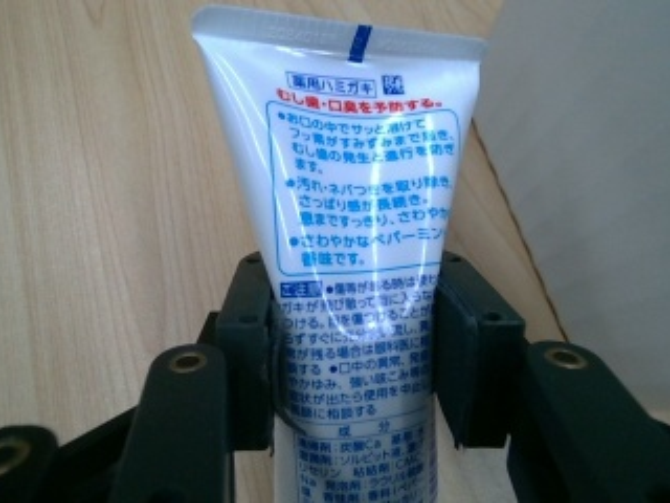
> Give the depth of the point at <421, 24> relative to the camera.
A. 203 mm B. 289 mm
A.
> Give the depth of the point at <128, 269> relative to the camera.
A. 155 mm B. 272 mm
A.
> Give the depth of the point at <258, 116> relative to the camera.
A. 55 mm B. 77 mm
B.
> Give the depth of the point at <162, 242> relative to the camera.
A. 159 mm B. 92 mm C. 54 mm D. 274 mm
A.
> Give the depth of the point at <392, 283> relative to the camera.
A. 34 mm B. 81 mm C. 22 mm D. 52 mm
B.
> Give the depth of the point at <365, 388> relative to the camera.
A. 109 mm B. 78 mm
B.
